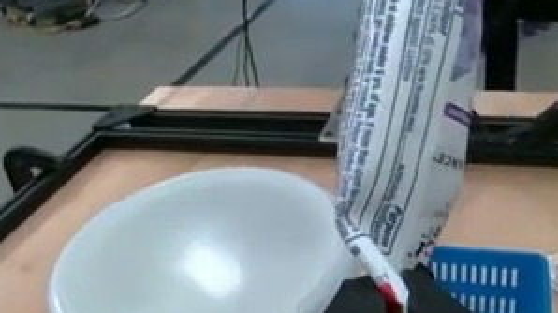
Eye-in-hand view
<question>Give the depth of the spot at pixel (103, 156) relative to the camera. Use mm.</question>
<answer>747 mm.</answer>
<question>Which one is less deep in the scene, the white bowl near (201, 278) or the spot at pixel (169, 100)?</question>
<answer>The white bowl near (201, 278).</answer>
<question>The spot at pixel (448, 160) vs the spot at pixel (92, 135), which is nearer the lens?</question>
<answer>The spot at pixel (448, 160).</answer>
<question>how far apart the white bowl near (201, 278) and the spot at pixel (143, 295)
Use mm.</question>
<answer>18 mm.</answer>
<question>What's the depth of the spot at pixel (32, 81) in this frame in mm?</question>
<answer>3537 mm.</answer>
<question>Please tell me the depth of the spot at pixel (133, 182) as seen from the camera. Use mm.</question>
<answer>684 mm.</answer>
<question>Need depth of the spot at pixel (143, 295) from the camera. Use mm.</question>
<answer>192 mm.</answer>
